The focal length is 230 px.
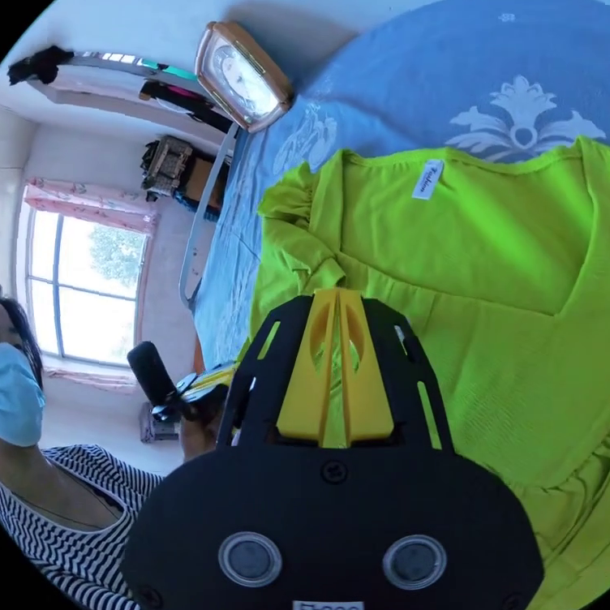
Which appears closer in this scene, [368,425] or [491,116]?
[368,425]

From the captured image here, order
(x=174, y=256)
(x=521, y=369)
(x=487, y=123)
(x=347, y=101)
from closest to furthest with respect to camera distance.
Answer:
(x=521, y=369), (x=487, y=123), (x=347, y=101), (x=174, y=256)

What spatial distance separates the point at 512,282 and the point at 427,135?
0.199 meters

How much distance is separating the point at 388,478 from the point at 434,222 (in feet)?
0.700

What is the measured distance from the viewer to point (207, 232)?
131.96 inches

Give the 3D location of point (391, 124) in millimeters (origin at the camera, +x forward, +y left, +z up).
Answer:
(240, -111, 249)

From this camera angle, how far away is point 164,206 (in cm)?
284.2

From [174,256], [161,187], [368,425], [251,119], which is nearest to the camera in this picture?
[368,425]

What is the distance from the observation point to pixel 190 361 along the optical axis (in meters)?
3.901

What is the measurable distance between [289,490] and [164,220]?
377.4 centimetres

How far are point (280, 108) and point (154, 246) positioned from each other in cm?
321.2

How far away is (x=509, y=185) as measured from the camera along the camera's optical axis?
12.5 centimetres

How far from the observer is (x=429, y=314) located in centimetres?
18.0

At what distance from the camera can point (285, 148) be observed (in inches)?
21.17

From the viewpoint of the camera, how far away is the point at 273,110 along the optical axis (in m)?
0.649

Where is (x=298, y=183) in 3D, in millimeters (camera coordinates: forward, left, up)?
(350, 16, 200)

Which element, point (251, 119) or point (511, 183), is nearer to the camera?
point (511, 183)

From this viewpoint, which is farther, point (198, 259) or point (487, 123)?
point (198, 259)

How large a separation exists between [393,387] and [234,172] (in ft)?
4.093

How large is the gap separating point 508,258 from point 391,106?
0.921 ft

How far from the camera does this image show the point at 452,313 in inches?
6.43

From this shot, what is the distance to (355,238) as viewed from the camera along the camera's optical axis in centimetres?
26.7

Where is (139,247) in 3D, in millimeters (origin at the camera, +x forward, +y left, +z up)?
(2840, 2449, 798)
